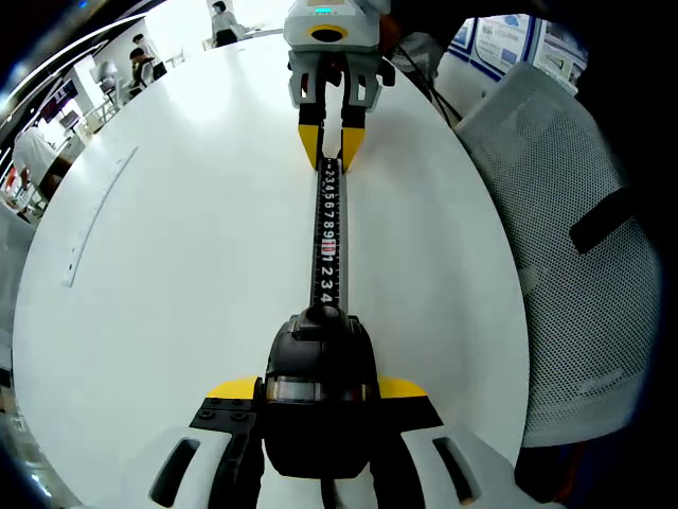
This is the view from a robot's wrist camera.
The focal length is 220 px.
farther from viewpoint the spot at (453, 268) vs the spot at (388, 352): spot at (453, 268)
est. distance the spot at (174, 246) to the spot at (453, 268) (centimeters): 27
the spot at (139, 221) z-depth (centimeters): 20
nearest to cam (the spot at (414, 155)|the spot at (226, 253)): spot at (226, 253)
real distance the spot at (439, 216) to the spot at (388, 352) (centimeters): 14
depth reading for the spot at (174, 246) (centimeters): 19
